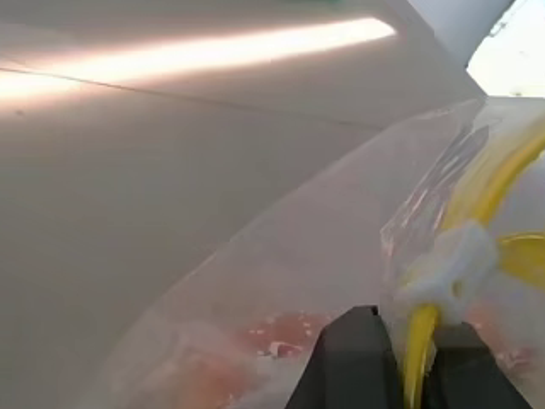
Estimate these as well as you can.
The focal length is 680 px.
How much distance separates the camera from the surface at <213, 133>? 30.4 cm.
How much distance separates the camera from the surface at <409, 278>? 7.8 cm.
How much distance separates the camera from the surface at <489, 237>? 8.5 cm.
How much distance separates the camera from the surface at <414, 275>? 7.8 cm.
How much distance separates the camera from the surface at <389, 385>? 6.8 cm.
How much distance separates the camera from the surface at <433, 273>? 7.8 cm.
